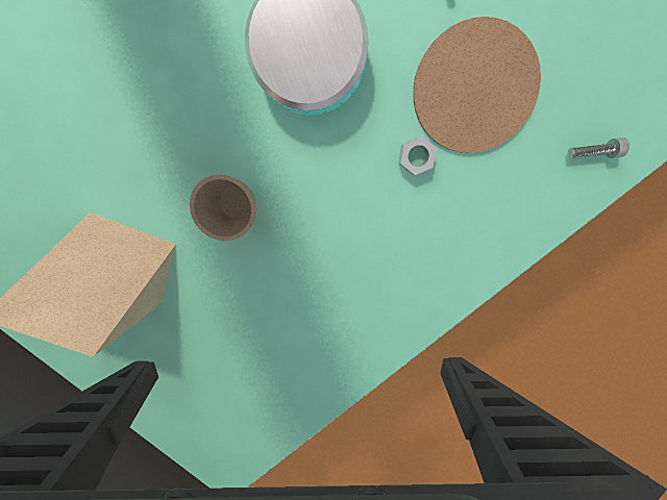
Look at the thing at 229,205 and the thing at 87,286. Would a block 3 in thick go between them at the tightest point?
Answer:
no
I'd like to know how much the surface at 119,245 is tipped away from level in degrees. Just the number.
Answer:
54
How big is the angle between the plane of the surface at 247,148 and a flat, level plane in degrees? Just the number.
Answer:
0
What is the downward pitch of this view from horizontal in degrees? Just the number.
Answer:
74
